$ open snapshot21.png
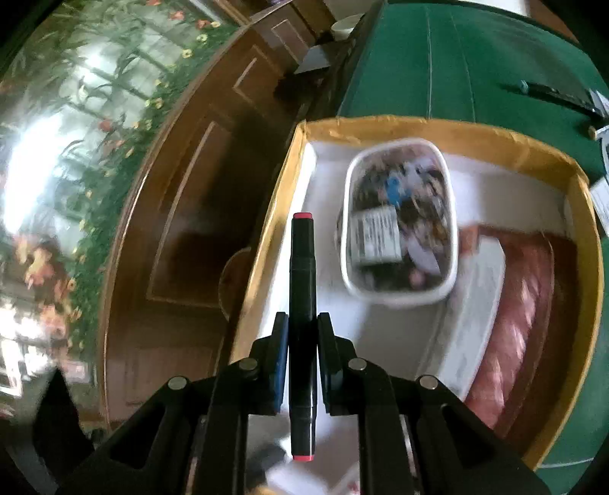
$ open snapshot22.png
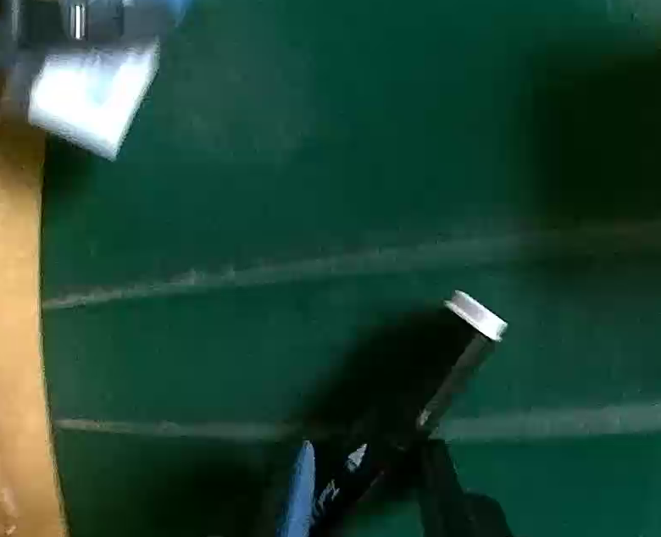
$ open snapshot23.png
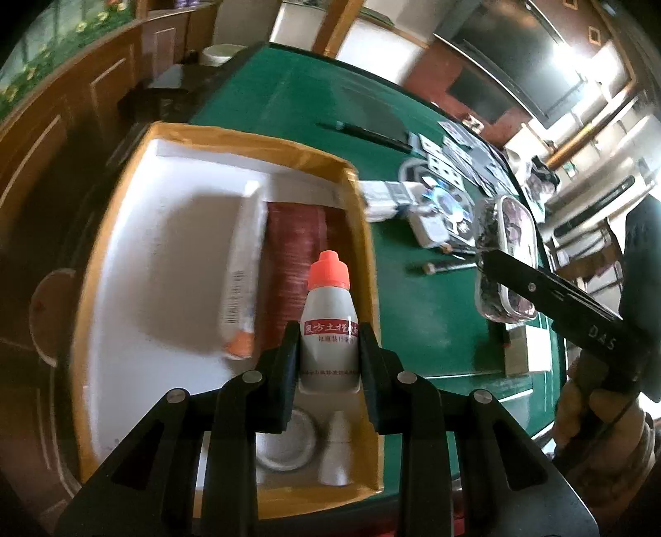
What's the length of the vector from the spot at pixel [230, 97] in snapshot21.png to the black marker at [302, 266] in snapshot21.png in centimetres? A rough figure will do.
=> Roughly 94 cm.
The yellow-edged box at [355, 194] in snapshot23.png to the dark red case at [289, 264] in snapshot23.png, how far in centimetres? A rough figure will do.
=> Roughly 10 cm.
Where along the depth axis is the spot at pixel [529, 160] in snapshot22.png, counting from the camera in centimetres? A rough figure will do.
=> Roughly 13 cm.
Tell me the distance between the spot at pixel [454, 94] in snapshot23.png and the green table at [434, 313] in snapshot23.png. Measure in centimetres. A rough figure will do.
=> Roughly 182 cm.
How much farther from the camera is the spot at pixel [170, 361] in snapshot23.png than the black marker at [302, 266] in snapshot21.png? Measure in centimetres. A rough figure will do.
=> 3 cm.
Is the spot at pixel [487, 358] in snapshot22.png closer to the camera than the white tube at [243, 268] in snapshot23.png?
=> Yes.
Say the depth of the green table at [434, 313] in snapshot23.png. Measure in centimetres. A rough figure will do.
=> Roughly 28 cm.
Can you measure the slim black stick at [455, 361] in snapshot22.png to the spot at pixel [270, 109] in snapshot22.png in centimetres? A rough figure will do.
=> Roughly 9 cm.
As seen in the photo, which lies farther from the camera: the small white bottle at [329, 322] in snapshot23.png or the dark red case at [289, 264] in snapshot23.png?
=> The dark red case.
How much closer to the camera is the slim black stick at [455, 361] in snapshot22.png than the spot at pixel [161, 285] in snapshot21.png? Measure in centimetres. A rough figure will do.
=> 59 cm.
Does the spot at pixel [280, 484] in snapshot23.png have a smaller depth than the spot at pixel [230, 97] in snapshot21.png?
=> Yes.
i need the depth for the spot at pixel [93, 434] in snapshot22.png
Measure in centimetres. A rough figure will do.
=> Roughly 17 cm.
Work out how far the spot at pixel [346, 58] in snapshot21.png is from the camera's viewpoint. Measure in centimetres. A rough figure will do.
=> Roughly 22 cm.
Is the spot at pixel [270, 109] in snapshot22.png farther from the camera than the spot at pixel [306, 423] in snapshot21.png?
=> Yes.
